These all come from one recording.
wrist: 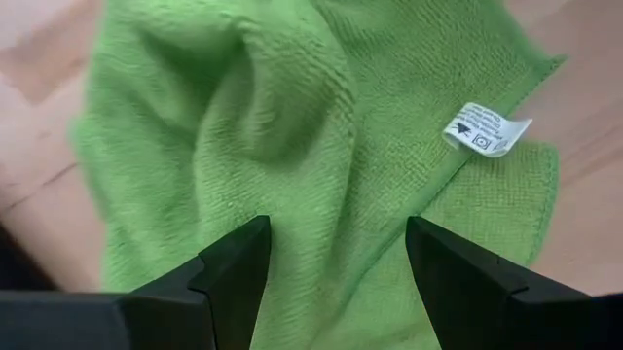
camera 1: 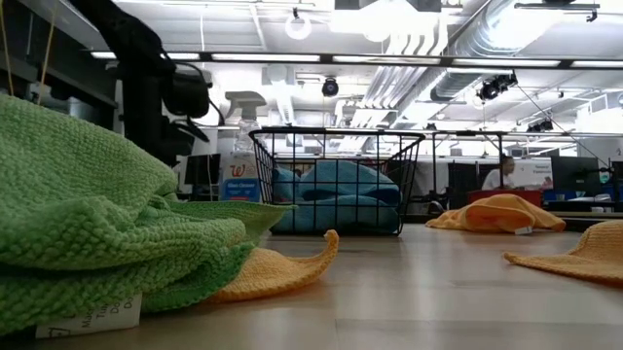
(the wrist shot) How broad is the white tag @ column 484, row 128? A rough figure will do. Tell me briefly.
The white tag @ column 484, row 128 measures 24 mm across.
